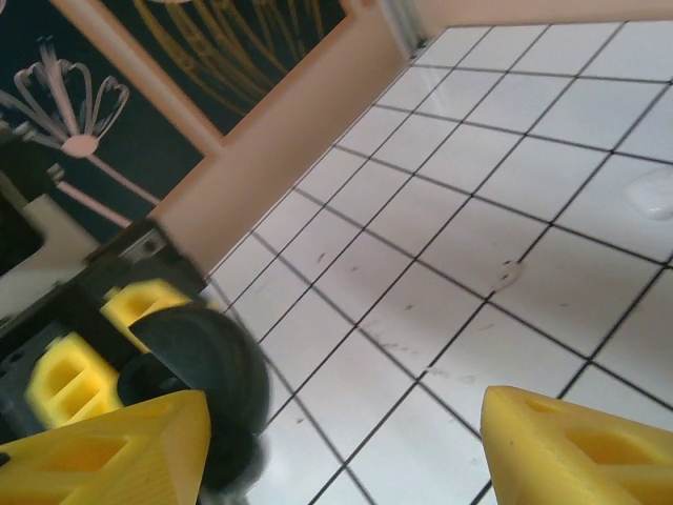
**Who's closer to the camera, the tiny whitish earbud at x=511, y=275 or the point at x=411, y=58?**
The tiny whitish earbud at x=511, y=275

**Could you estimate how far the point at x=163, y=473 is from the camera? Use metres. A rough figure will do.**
Around 0.07 metres

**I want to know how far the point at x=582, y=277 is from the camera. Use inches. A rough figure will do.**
Around 14 inches

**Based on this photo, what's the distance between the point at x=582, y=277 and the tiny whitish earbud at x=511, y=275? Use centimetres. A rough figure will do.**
Around 6 centimetres

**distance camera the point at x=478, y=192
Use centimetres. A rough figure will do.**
Around 48 centimetres

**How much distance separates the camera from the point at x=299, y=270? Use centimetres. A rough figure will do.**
Around 56 centimetres

